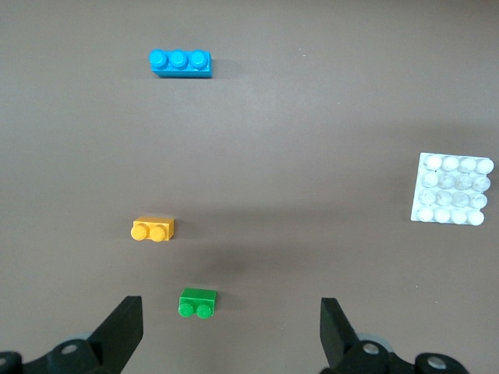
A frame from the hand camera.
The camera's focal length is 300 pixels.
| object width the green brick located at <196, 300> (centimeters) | 4.5 |
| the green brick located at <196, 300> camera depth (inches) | 21.4 |
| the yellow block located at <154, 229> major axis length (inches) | 2.7 |
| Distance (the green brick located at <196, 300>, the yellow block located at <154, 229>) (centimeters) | 15.1 |
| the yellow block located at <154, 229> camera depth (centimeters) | 50.9 |
